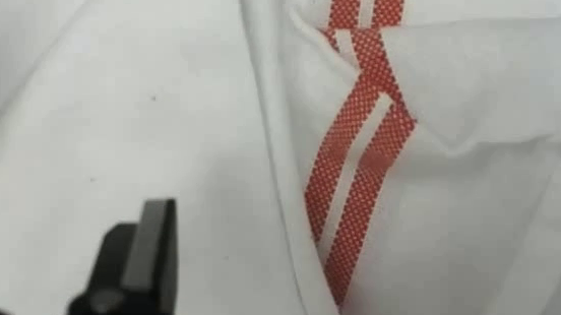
From this vantage point, how far off is the spot at pixel (317, 217)? Answer in centimetres. Leave out the unit. Answer: 25.6
What's the camera depth reading for the spot at pixel (276, 90)? Answer in centimetres. Leave out the unit. Answer: 24.0
Camera distance of the spot at pixel (350, 113)? Answer in centimetres. Leave out the unit. Answer: 24.4
distance camera the spot at pixel (168, 52)
Answer in centimetres. Leave out the unit. Answer: 23.9
What's the as-the-crow-flies distance from the spot at pixel (276, 90) to the spot at pixel (350, 113)? Answer in centimetres. Leave out the unit. Answer: 2.5
